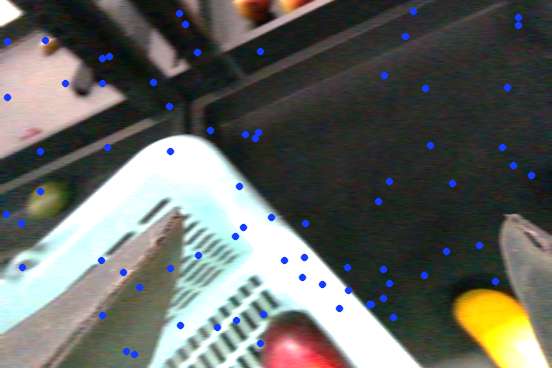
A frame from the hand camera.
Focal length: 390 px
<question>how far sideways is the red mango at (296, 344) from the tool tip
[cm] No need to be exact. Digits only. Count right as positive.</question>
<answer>-2</answer>
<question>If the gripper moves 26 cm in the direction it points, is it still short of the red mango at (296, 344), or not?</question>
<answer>no</answer>
